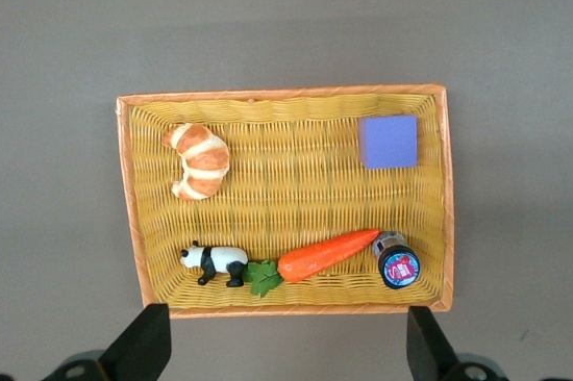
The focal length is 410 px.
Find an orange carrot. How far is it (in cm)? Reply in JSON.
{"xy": [300, 263], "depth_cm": 52.9}
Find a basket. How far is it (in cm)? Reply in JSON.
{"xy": [297, 188], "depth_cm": 55.0}
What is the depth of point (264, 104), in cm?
49.3
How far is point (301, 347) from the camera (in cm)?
58.6
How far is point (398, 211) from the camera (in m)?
0.55
